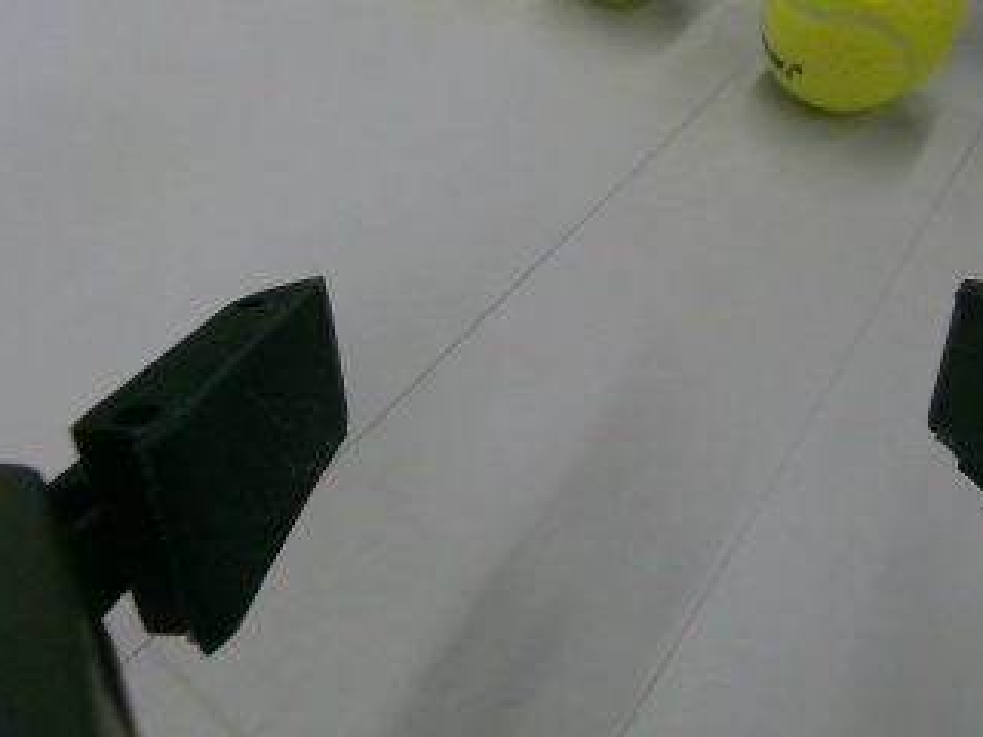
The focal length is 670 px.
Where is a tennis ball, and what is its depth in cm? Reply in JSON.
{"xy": [855, 50], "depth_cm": 21.6}
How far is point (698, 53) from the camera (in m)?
0.270
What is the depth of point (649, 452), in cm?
17.1
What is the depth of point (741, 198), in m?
0.226
